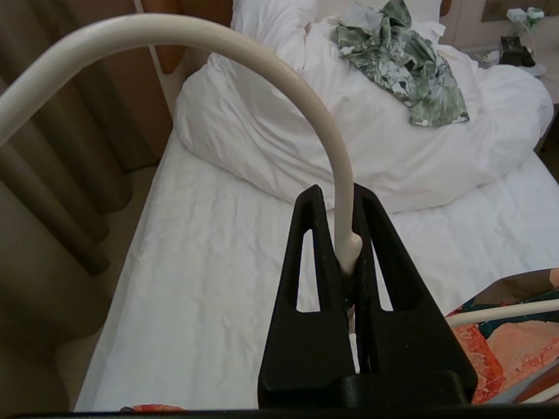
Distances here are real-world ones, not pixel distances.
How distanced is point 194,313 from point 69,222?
0.93 m

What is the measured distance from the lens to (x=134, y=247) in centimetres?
105.2

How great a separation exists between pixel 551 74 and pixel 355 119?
1.24 meters

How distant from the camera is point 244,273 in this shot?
0.93m

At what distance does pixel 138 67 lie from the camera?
174.7 cm

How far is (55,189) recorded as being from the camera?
4.970 feet

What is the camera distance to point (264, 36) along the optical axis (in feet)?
3.13

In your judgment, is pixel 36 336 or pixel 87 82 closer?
pixel 36 336

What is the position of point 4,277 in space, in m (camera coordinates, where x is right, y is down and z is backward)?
(-0.851, 0.211, -1.202)

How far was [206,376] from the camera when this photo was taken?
75.5cm

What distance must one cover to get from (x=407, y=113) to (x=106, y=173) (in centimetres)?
144.4

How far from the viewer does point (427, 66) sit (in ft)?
2.90

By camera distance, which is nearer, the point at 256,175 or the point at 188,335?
the point at 188,335

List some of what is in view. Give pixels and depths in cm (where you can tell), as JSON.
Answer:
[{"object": "thin cream-white wire hanger", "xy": [265, 62]}, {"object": "bunched white duvet", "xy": [388, 151], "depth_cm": 91.9}, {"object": "small green-and-white leafy garment", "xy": [404, 64], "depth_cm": 87.9}]

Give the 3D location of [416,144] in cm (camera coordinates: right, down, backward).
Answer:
(33.8, -16.1, -90.9)

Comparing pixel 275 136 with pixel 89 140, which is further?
pixel 89 140

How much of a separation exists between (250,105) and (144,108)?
1.02m

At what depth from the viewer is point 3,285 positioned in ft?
4.01
